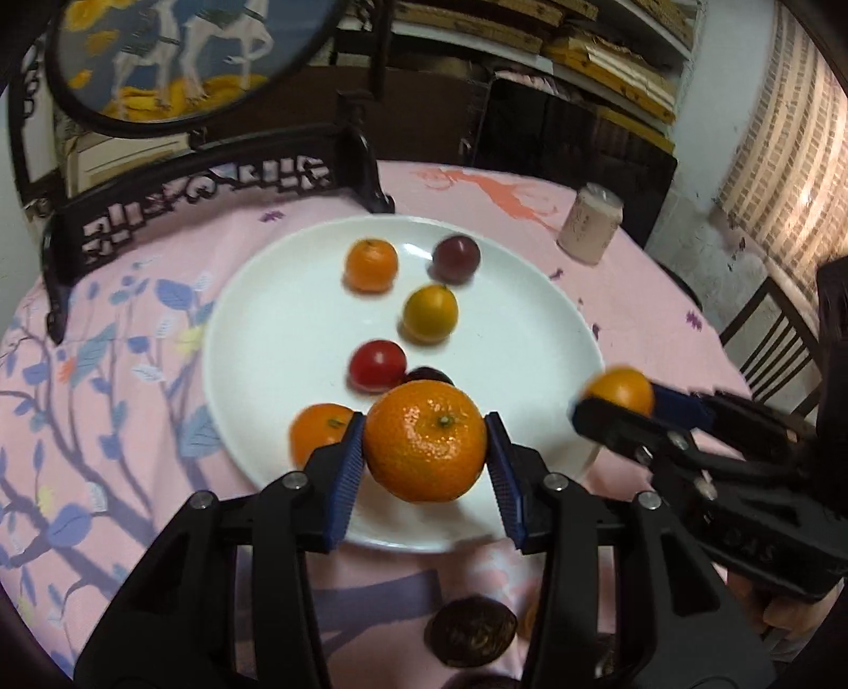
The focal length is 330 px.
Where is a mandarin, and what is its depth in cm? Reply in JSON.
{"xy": [424, 443], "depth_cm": 9.8}
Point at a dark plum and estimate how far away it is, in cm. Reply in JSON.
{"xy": [456, 258], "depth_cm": 25.4}
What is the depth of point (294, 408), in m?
0.172
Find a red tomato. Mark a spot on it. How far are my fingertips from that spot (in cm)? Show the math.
Where the fingertips would meet: at (423, 420), depth ≈ 13.1 cm
Red tomato: at (378, 364), depth ≈ 17.3 cm
Forward = object depth - fingertip depth = 17.3 - 13.1 = 4.2 cm
Right of the fingertips ≈ -2.4 cm
Down from the fingertips ≈ -1.9 cm
Straight-line distance = sqrt(forward^2 + right^2 + down^2) = sqrt(4.2^2 + (-2.4)^2 + (-1.9)^2) = 5.2 cm
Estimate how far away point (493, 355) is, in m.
0.230
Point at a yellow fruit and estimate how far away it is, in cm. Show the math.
Position in the image: (430, 313)
Edges: (429, 285), (429, 345)
Size in the image = 345 - 285 = 60 px
True size ≈ 3.9 cm
Distance = focal length * true size / size in the image = 330 * 3.9 / 60 = 21.4 cm
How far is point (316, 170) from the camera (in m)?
0.329
